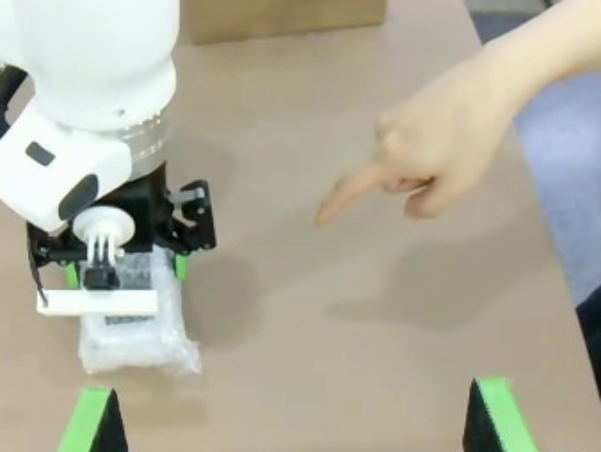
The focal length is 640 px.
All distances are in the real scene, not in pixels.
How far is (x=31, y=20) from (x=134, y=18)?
5.5 centimetres

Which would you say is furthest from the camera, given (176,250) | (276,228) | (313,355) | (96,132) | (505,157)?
(505,157)

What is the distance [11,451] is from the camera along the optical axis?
0.493 meters

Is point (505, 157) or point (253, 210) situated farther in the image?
point (505, 157)

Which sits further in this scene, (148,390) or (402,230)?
(402,230)

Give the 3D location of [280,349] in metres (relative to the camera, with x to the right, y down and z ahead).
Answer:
(-0.017, 0.106, 0.553)

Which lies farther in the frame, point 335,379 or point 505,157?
point 505,157

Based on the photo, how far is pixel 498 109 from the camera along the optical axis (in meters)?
0.426

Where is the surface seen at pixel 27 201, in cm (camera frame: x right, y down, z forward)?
(-15.9, -1.4, 35.6)

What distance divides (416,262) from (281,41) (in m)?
0.327

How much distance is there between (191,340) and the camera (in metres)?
0.555

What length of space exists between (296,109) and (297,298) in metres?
0.227

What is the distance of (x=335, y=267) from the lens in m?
0.597

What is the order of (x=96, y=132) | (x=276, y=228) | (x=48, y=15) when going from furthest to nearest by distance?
1. (x=276, y=228)
2. (x=96, y=132)
3. (x=48, y=15)

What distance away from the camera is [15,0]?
0.302 meters

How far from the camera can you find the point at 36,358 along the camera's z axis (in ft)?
1.772

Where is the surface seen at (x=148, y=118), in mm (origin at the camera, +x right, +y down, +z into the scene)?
(-92, -65, 385)

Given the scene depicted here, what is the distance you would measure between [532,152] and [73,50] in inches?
69.74

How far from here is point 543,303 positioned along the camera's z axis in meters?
0.579

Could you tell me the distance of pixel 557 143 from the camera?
75.09 inches

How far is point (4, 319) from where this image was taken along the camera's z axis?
1.829 feet

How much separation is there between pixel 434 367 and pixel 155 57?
13.88 inches

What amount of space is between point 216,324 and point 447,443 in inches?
8.81
